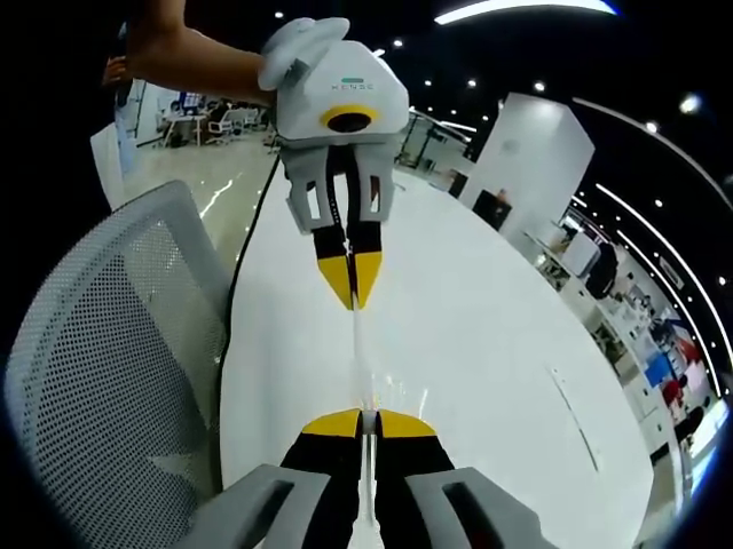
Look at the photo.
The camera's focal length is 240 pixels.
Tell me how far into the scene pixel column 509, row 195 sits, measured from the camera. 200.4 cm.
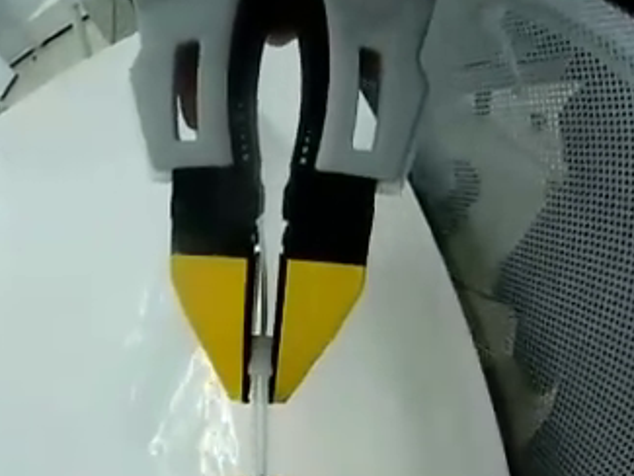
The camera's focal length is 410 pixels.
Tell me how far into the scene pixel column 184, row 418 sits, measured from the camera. 23.3 cm.
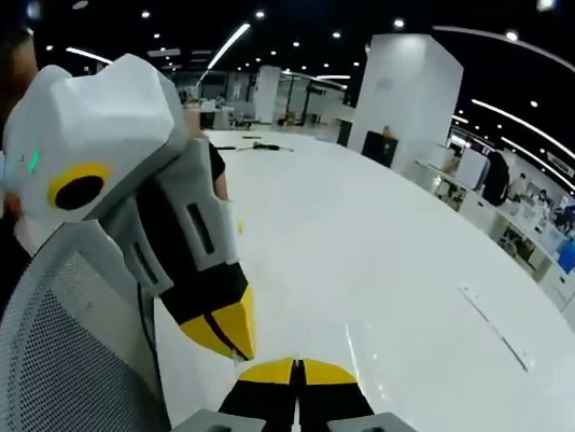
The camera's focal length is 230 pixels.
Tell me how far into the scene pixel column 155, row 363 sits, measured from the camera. 20.7 cm.
